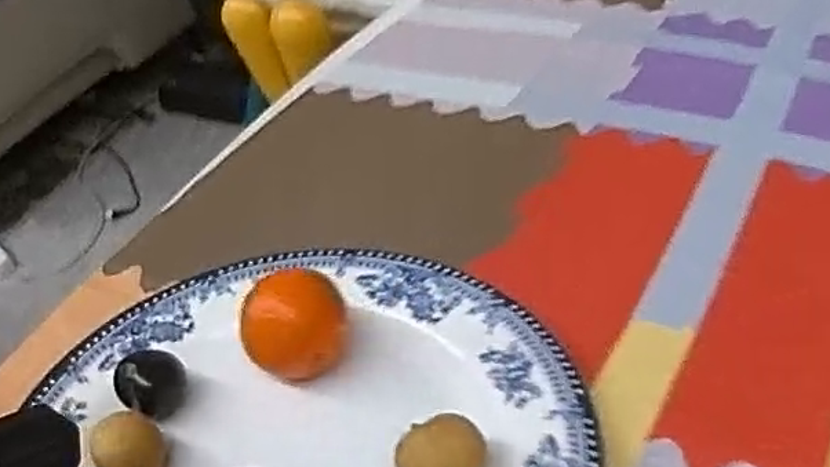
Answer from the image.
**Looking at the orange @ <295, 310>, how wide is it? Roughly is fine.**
4 centimeters

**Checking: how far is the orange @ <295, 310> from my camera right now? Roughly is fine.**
29 centimeters

